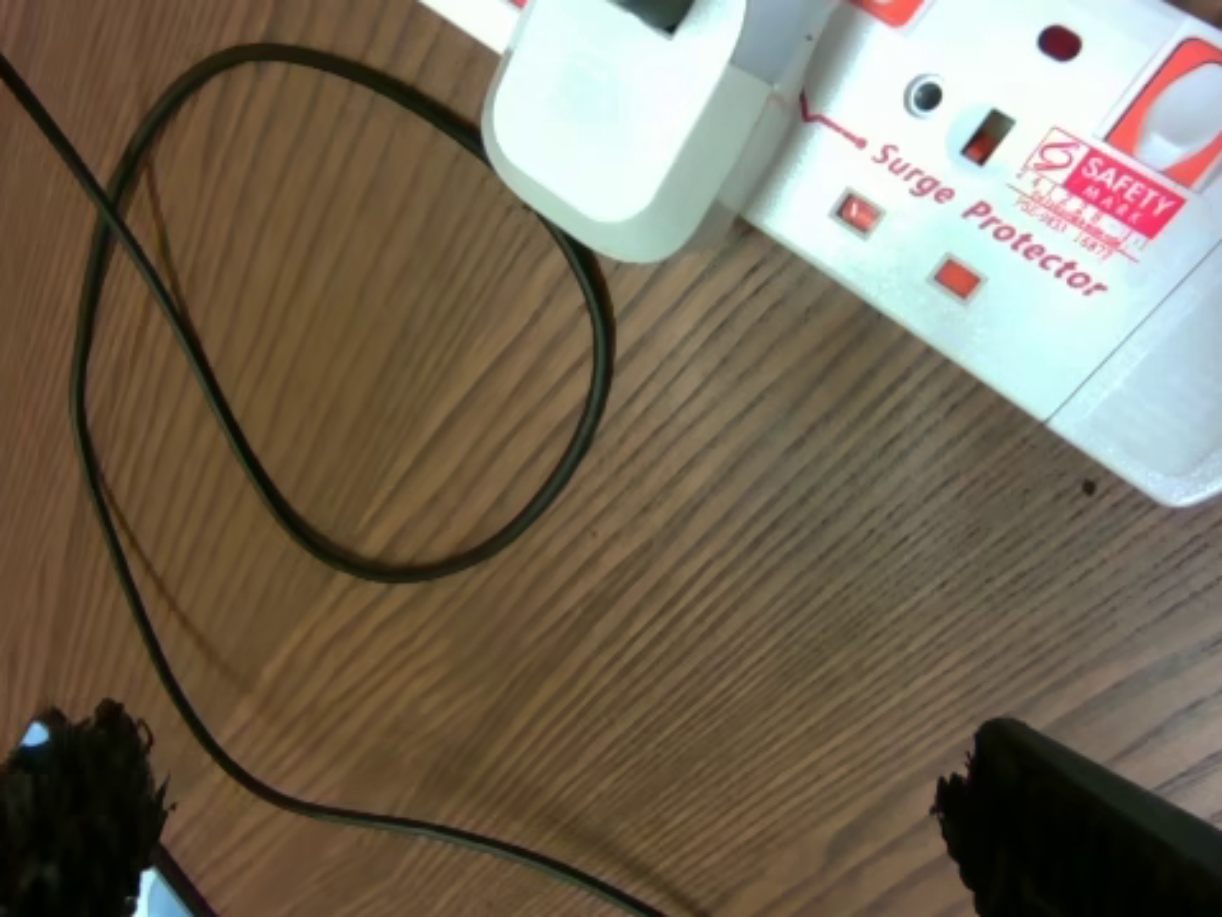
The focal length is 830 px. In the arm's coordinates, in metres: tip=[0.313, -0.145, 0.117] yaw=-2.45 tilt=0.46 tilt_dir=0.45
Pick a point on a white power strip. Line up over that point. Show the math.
White power strip: at (1067, 177)
Where the gripper would land: (796, 452)
Gap right in the picture ≈ 0.047 m
Gap up in the picture ≈ 0.064 m
Picture right, in the arm's axes = (cos(yaw), sin(yaw)) = (cos(-2.45), sin(-2.45)) = (-0.770, -0.638)
Picture up, in the arm's axes = (-sin(yaw), cos(yaw)) = (0.638, -0.770)
Move = gap right × picture right + gap up × picture up = 0.047 × (-0.770, -0.638) + 0.064 × (0.638, -0.770) = (0.005, -0.079) m
Goal = tip + move = (0.313, -0.145) + (0.005, -0.079) = (0.318, -0.224) m
Distance to move = √(0.005² + (-0.079)²) = 0.079 m
Lined up to begin with (within 0.02 m)? 0.079 ≥ 0.02, so no
